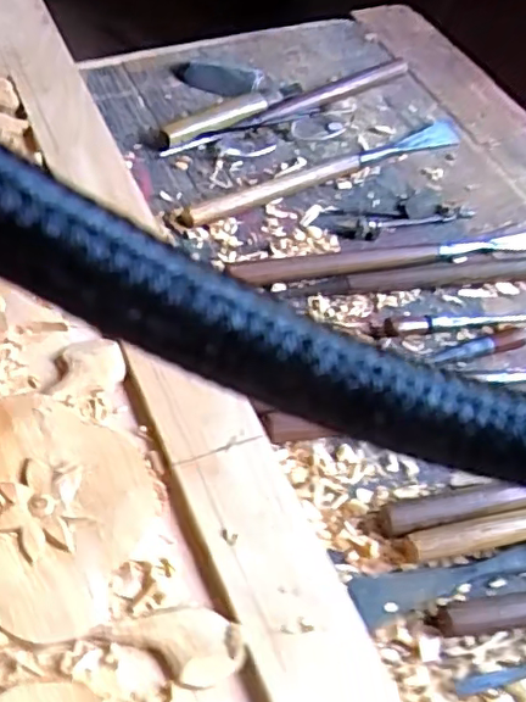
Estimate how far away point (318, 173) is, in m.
0.552
